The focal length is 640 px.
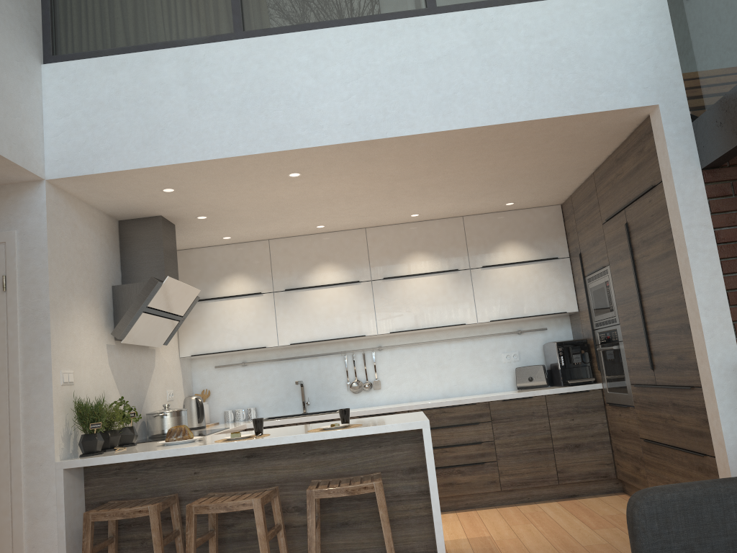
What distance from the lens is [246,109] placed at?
3617 millimetres

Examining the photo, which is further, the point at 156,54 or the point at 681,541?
the point at 156,54

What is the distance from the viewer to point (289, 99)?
3615mm

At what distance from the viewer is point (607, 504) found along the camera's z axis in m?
4.65

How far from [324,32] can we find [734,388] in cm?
293

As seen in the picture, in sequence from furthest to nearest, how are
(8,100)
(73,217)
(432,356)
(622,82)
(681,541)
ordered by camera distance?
(432,356) > (73,217) > (622,82) > (8,100) > (681,541)

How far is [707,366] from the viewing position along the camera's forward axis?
131 inches

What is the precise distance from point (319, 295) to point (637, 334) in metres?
2.57

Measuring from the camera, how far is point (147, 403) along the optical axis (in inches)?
184

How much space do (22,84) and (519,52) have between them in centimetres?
275

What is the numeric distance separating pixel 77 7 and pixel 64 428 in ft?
8.07

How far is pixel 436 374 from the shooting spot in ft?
18.7

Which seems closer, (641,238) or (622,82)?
(622,82)

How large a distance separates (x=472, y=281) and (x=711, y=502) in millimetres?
3602

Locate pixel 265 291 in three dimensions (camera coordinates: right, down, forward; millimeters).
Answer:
(-894, 135, 5564)

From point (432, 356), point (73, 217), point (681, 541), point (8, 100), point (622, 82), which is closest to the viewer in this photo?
point (681, 541)

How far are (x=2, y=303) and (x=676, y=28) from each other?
13.4 feet

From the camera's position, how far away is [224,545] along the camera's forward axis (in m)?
3.47

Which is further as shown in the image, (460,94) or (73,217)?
(73,217)

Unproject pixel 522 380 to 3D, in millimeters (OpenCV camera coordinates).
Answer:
(1331, 896, 5501)

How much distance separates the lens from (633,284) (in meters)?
4.17

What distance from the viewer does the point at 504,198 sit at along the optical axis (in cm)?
516

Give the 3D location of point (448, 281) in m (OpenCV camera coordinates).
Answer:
(0.69, 0.04, 5.52)
